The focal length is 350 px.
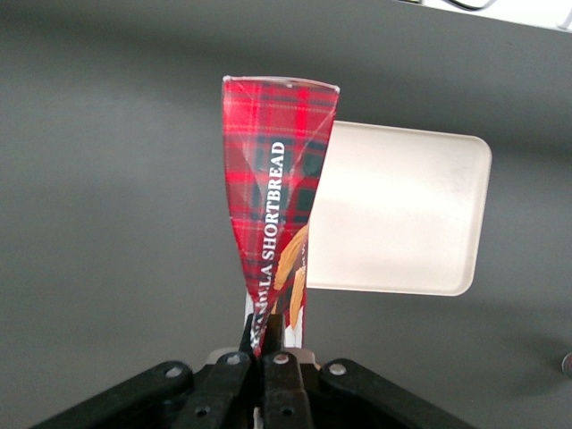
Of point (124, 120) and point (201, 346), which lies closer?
point (124, 120)

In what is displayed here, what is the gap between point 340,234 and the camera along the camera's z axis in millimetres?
561

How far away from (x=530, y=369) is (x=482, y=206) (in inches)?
12.45

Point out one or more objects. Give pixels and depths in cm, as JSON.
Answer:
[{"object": "box", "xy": [273, 205], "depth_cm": 11.7}]

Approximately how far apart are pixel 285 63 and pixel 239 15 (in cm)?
9.7

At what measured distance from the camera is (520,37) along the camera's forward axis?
0.550 m

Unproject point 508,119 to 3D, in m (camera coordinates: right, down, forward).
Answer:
(0.360, -0.163, 0.563)

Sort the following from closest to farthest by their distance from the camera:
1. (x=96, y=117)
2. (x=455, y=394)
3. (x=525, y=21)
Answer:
(x=96, y=117), (x=525, y=21), (x=455, y=394)

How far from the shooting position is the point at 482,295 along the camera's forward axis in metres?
0.596

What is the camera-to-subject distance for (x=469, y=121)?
0.558m

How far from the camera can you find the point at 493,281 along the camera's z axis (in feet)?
1.952

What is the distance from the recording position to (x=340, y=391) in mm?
101

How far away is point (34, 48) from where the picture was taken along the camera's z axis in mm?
498

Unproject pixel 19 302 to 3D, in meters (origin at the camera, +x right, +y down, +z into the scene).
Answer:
(-0.420, 0.130, 0.537)

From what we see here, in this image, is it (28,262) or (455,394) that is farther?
(455,394)

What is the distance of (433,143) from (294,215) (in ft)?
1.677

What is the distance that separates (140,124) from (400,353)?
22.29 inches

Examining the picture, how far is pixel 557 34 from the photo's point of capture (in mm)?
554
